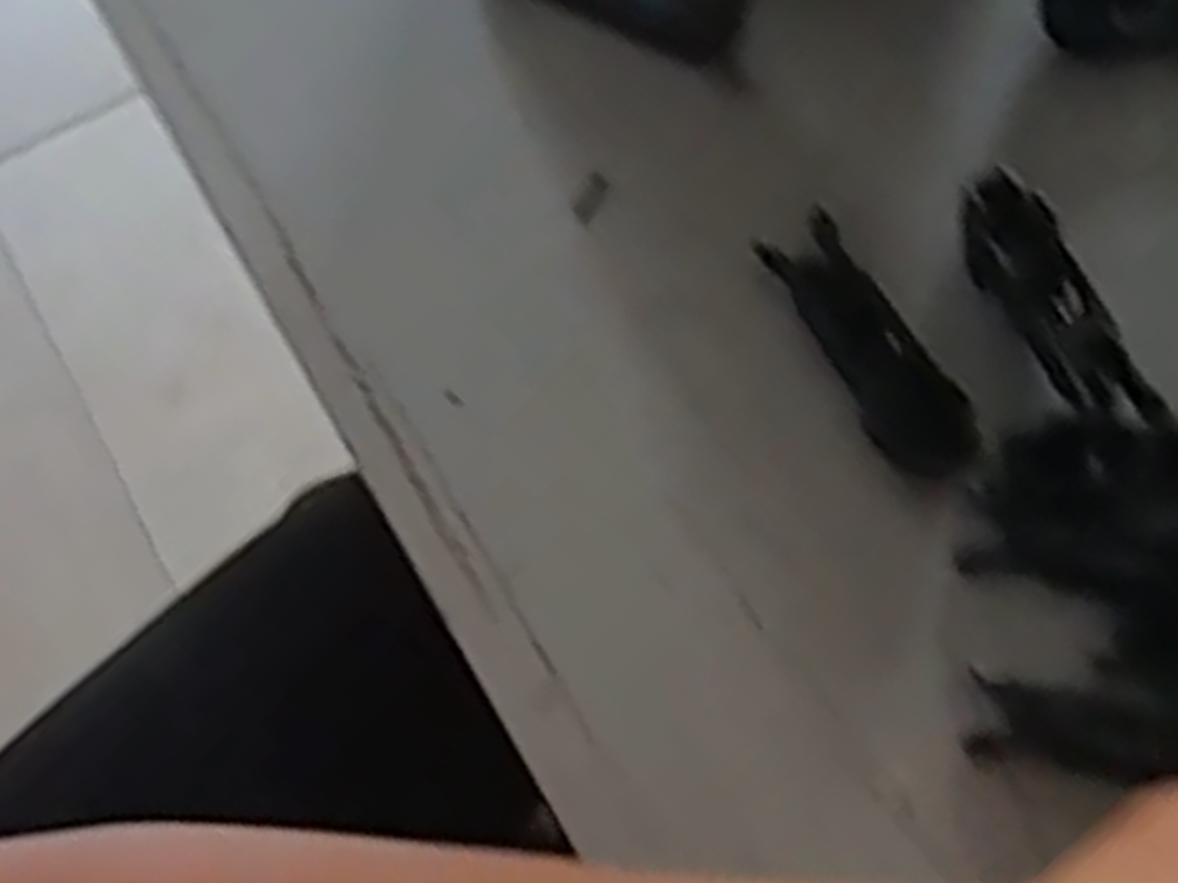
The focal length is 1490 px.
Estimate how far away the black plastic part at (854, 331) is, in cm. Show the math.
Endpoints: (808, 217), (973, 464)
Actual size ≈ 7.2 cm
Size in pixels = √((973 - 808)² + (464 - 217)²) = 297 px
Depth = focal length × actual size / size in pixels = 1490 × 7.2 / 297 = 36.1 cm
